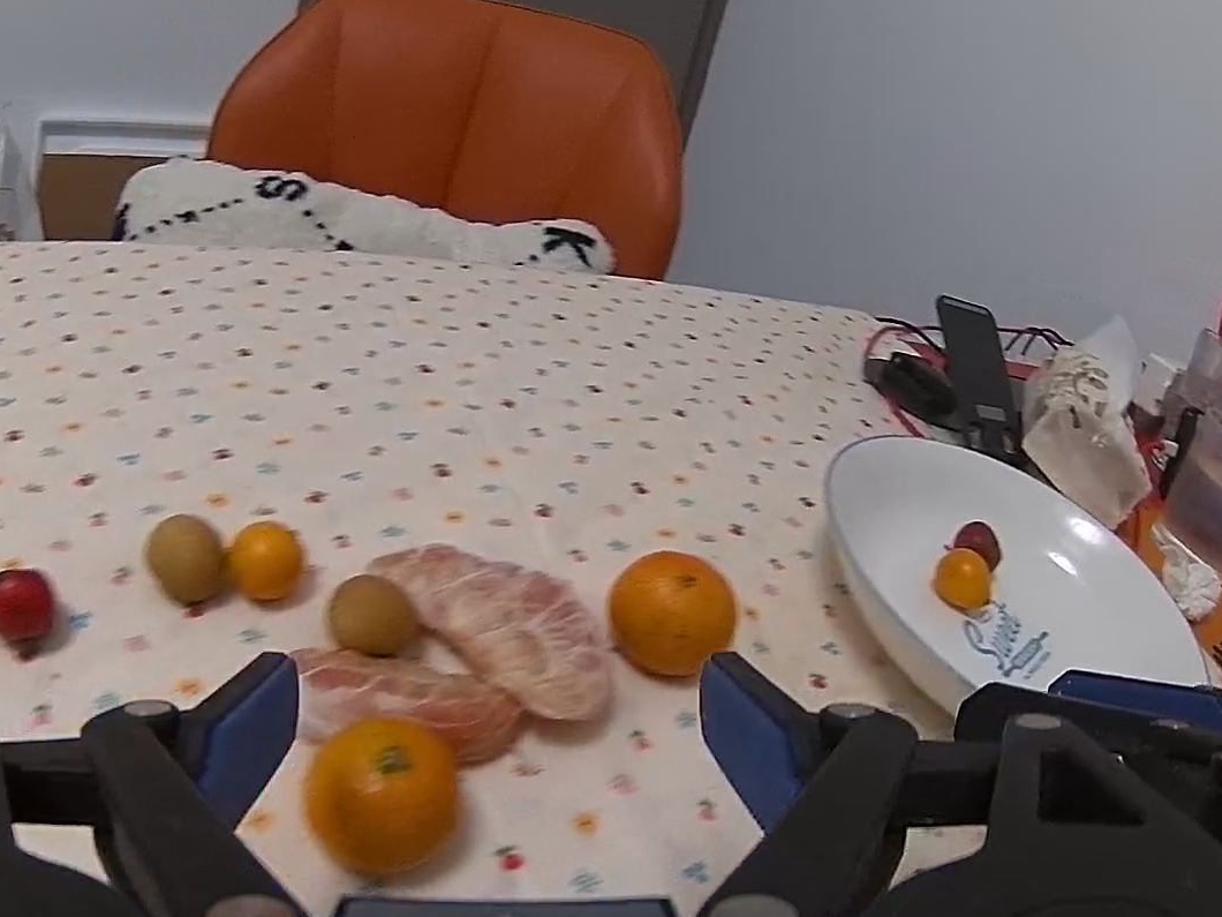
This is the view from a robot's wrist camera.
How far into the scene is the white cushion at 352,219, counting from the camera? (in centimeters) 75.5
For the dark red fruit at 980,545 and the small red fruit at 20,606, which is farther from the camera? dark red fruit
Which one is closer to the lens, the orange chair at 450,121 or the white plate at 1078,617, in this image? white plate
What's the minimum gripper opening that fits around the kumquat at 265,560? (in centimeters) 2.5
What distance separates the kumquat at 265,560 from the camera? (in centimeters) 25.8
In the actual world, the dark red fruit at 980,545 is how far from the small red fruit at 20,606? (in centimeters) 37.8
